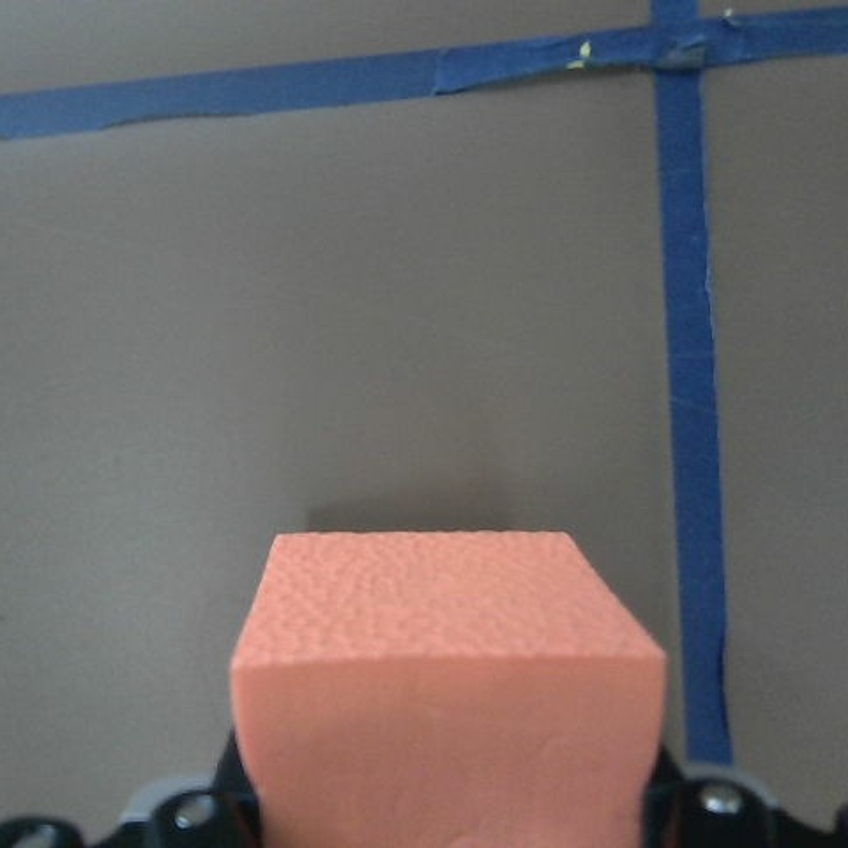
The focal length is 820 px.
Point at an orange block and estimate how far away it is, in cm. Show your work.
Position in the image: (446, 689)
Edge pixels: (232, 689), (663, 689)
Span in pixels = 663 − 232 = 431 px
True span ≈ 6.1 cm
Depth = focal length × true span ÷ span in pixels = 820 × 6.1 ÷ 431 = 11.6 cm
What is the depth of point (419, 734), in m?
0.116
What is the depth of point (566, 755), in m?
0.116
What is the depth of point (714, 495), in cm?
17.6
